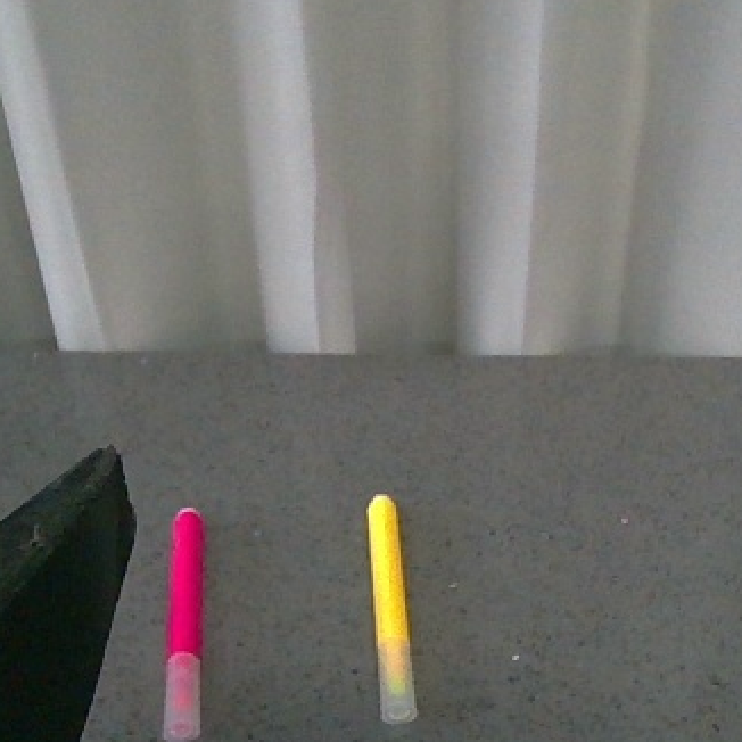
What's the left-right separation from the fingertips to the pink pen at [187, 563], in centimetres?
Left 12.3 centimetres.
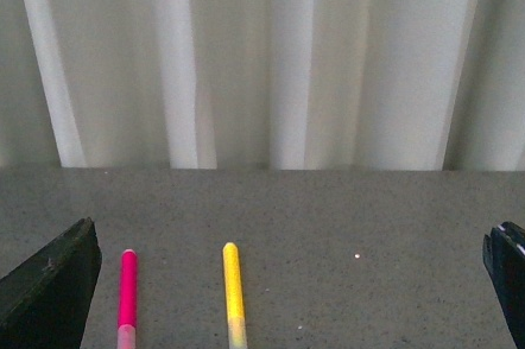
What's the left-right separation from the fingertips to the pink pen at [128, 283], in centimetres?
Left 12.2 centimetres.
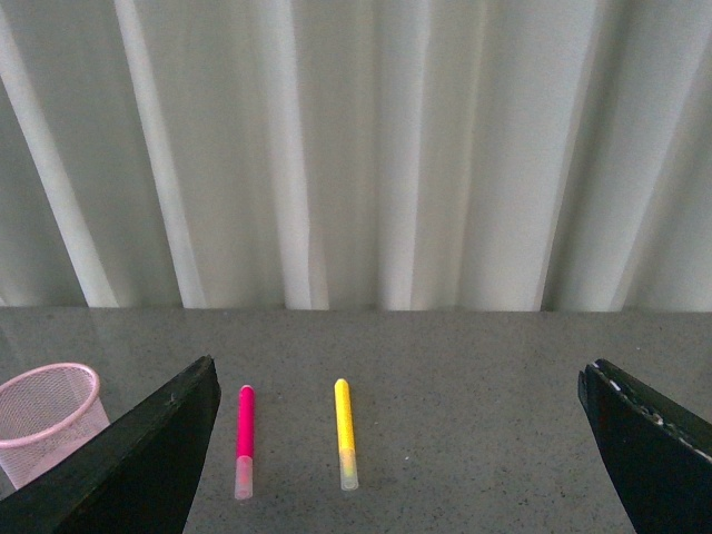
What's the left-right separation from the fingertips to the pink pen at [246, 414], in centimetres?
Left 12.3 centimetres.
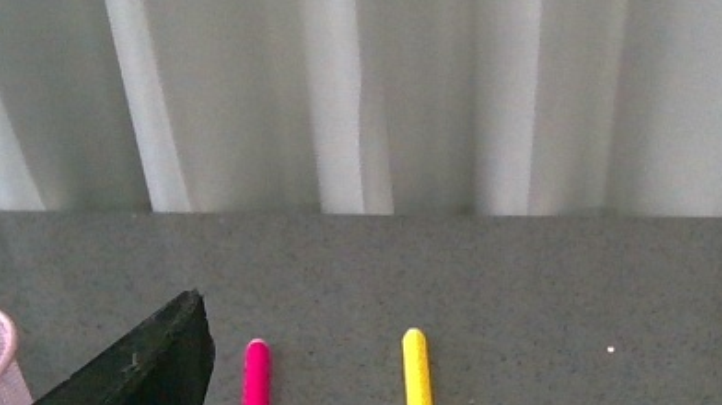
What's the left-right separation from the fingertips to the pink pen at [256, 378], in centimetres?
Left 12.4 centimetres.
